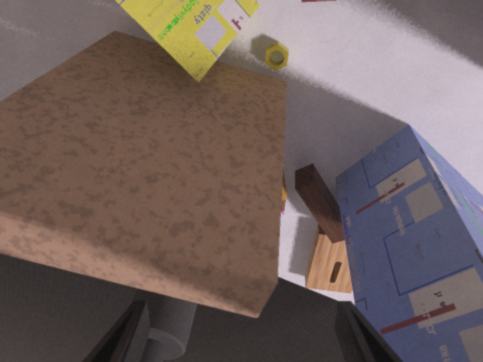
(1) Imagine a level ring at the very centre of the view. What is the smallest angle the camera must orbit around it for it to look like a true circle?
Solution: 40°
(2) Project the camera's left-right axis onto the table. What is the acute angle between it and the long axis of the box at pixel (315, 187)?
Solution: 57°
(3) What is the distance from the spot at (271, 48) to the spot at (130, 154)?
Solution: 11 cm
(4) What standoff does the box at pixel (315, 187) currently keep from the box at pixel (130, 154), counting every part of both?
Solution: 5 cm
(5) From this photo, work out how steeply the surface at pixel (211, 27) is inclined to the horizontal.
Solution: 59°
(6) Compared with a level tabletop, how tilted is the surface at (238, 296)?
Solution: 0°
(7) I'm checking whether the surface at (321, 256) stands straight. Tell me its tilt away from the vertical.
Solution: 90°
